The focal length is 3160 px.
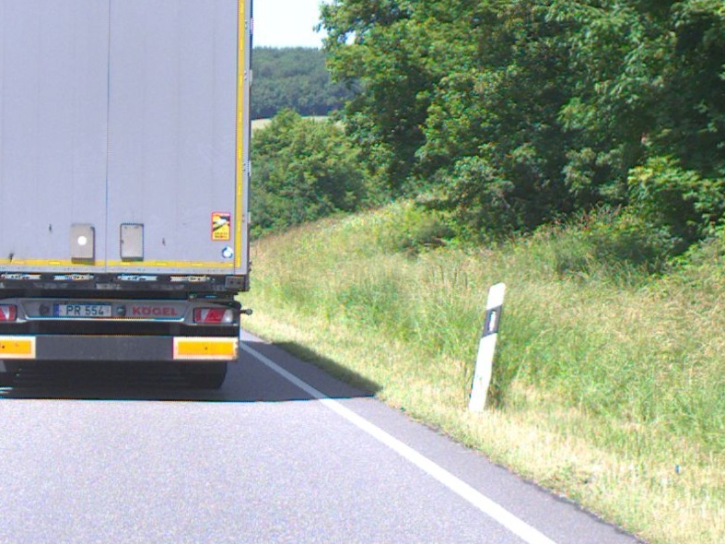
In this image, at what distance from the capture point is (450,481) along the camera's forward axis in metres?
19.6

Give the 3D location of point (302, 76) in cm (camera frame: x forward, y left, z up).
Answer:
(2702, 51, 167)

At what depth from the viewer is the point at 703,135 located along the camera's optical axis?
1599 inches

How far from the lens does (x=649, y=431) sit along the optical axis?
925 inches

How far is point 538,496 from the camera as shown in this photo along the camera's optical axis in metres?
18.6

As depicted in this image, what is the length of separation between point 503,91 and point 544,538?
46.6 meters

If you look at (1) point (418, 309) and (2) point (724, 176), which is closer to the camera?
(2) point (724, 176)

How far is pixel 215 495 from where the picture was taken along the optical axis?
18.4 m

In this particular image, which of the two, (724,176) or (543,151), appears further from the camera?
(543,151)

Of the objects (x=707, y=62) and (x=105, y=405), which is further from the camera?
(x=707, y=62)

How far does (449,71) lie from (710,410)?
169ft

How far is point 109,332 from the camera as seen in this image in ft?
92.0

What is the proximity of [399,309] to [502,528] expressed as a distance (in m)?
32.4

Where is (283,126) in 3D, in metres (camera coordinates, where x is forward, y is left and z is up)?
(26.74, 0.67, 1.22)

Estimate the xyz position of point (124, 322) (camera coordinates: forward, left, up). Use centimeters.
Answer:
(2693, 203, -43)

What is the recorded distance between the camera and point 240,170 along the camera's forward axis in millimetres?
26930

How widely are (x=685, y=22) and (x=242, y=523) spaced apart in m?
27.3

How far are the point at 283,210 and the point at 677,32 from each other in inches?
699

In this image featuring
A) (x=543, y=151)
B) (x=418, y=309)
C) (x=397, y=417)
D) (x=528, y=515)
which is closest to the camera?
(x=528, y=515)

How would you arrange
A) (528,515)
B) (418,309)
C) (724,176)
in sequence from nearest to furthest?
(528,515)
(724,176)
(418,309)

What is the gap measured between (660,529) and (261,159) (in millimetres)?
11366

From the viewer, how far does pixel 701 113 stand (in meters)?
40.9

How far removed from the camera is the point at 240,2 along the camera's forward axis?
1060 inches
